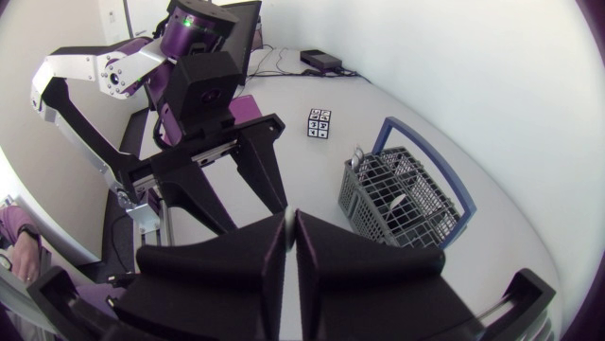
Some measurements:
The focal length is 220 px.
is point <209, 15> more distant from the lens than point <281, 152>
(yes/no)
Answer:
No.
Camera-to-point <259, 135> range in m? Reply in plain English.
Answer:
The camera is separated from point <259, 135> by 0.184 m.
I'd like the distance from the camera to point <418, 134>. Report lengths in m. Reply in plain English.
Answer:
From where the picture was taken, point <418, 134> is about 0.280 m away.
